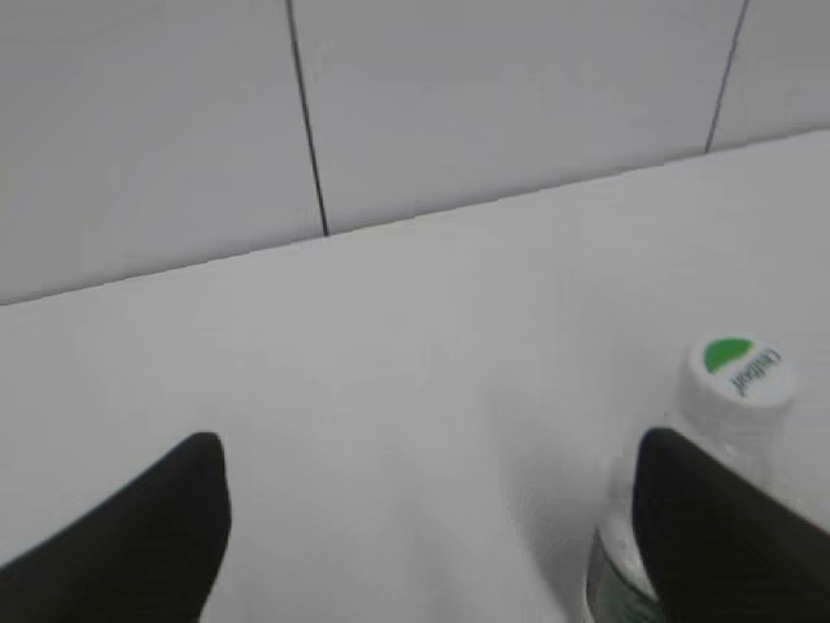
1. How far should you strafe to line up with the bottle at pixel (615, 566)? Give it in centimetres.
7.5 to the right
2. How far must the end effector move forward until its tips are level with the cap at pixel (739, 369)? Give it in centimetres.
8.2
3. I need to line up with the cap at pixel (739, 369). How far sideways? Give it in centimetres.
9.9 to the right
4. would 20cm of forward travel leave the gripper short of the bottle at pixel (615, 566)
no
